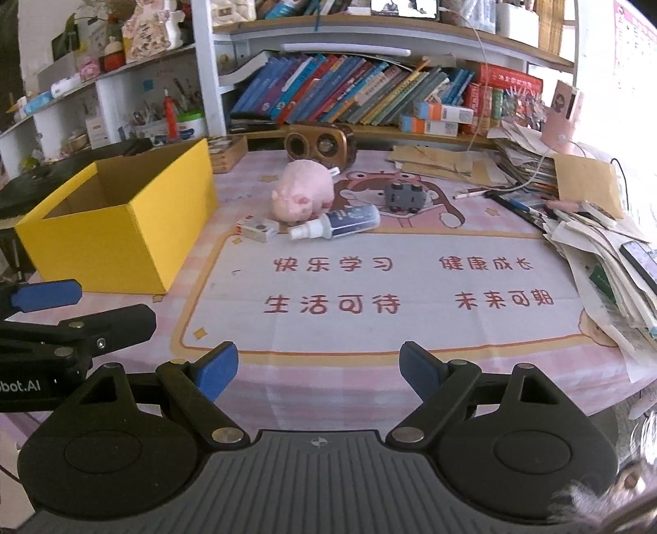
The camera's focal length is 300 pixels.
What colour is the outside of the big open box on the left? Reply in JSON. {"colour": "yellow"}
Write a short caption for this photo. A robot's black grippers face a cluttered desk with small items on a printed mat and a shelf of books behind.
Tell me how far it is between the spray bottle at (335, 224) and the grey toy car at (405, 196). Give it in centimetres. 12.9
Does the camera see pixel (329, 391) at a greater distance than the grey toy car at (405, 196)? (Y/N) N
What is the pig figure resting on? The pig figure is resting on the desk mat with Chinese writing.
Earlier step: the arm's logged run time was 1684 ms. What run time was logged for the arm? 1684 ms
